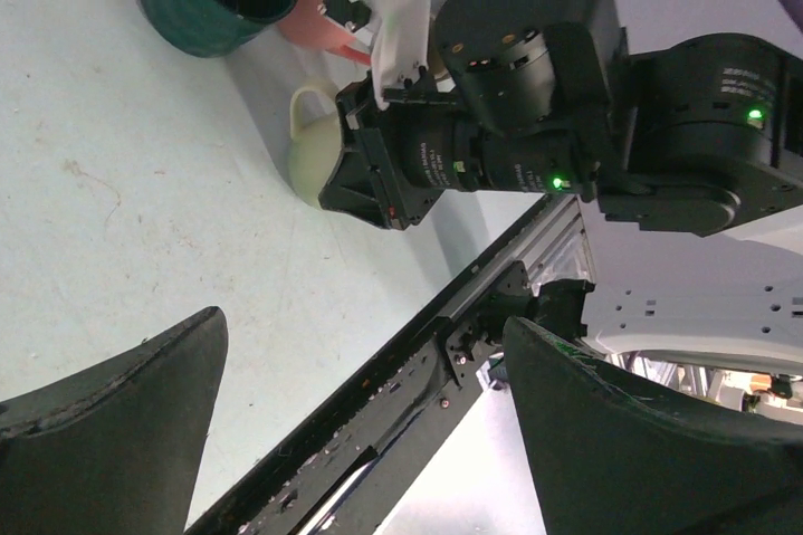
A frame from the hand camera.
Looking through the camera, the dark teal cup is about 32 cm away.
To line up with the salmon-pink mug, the gripper must shift left.
